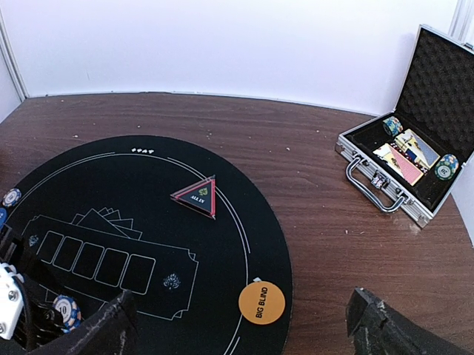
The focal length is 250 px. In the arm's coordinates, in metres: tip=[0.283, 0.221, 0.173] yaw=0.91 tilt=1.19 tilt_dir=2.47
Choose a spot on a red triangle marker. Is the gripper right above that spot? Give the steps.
Red triangle marker: pixel (198, 196)
Where the gripper would land: (242, 346)
Gap right in the image ≈ -0.057 m
Gap up in the image ≈ 0.186 m
Image right, in the arm's axes = (cos(yaw), sin(yaw)) = (cos(0.91), sin(0.91)) = (0.614, 0.790)
Image up, in the arm's axes = (-sin(yaw), cos(yaw)) = (-0.790, 0.614)
Move = gap right × image right + gap up × image up = -0.057 × (0.614, 0.790) + 0.186 × (-0.790, 0.614) = (-0.182, 0.069) m
Target = tip + move = (0.283, 0.221) + (-0.182, 0.069) = (0.101, 0.290) m
Distance to move = √((-0.182)² + 0.069²) = 0.195 m
Lined up (within 0.02 m)? 0.195 ≥ 0.02, so no
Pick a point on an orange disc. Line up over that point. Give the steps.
Orange disc: pixel (261, 299)
Where the gripper would land: (242, 346)
Gap right in the image ≈ 0.020 m
Gap up in the image ≈ 0.050 m
Image right, in the arm's axes = (cos(yaw), sin(yaw)) = (cos(0.91), sin(0.91)) = (0.614, 0.790)
Image up, in the arm's axes = (-sin(yaw), cos(yaw)) = (-0.790, 0.614)
Move = gap right × image right + gap up × image up = 0.020 × (0.614, 0.790) + 0.050 × (-0.790, 0.614) = (-0.027, 0.046) m
Target = tip + move = (0.283, 0.221) + (-0.027, 0.046) = (0.256, 0.267) m
Distance to move = √((-0.027)² + 0.046²) = 0.053 m
Lined up before the move (within 0.02 m)? 0.053 ≥ 0.02, so no
